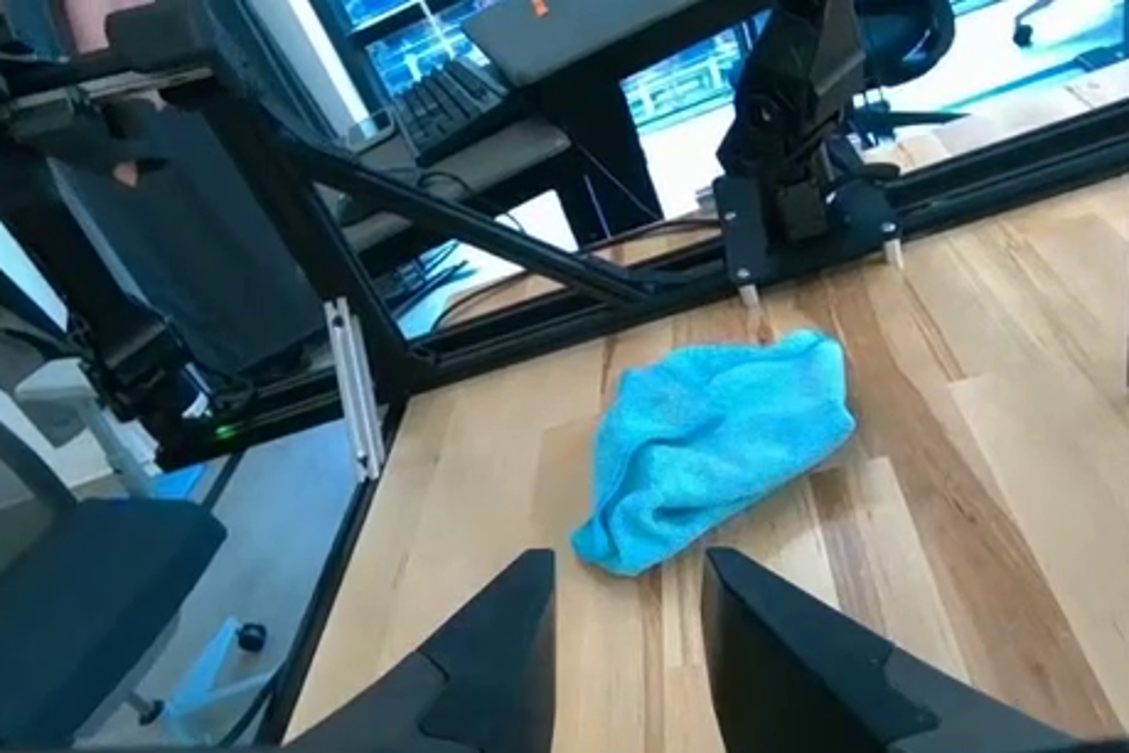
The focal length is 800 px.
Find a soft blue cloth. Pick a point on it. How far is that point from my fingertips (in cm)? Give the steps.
Where the fingertips would meet: pixel (639, 580), depth ≈ 10.9 cm
Soft blue cloth: pixel (726, 419), depth ≈ 47.0 cm
Forward = object depth − fingertip depth = 47.0 − 10.9 = 36.1 cm
Right of the fingertips ≈ 8.6 cm
Down from the fingertips ≈ -3.3 cm
Straight-line distance = √(forward² + right² + down²) = √(36.1² + 8.6² + (-3.3)²) = 37.3 cm
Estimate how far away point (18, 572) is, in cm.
148.3
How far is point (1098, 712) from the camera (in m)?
0.299
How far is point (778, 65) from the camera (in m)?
0.521
